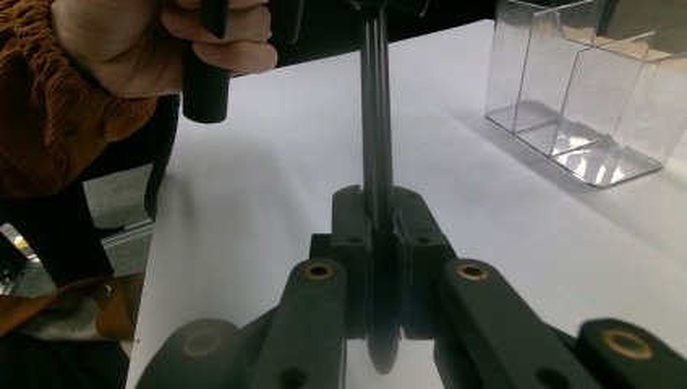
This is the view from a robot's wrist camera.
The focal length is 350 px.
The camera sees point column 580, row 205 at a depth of 22.3 centimeters.
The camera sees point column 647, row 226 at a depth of 20.3 centimeters.
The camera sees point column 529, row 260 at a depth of 19.6 centimeters.
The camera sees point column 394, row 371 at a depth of 15.9 centimeters.
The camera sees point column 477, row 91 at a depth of 36.8 centimeters.
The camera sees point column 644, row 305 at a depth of 16.7 centimeters.
